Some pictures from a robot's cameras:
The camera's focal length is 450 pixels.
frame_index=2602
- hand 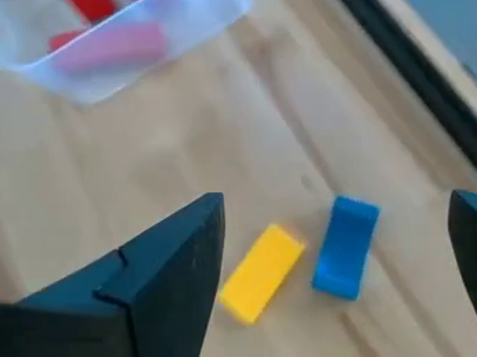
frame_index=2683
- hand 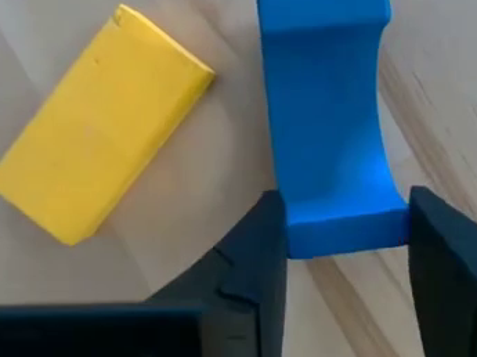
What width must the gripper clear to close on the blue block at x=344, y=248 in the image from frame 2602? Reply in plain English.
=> Roughly 3.2 cm.
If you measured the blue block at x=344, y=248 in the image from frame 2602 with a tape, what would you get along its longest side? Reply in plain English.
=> around 6.2 cm
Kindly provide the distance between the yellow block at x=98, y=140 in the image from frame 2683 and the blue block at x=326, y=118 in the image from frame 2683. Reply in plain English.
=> Approximately 6.0 cm.
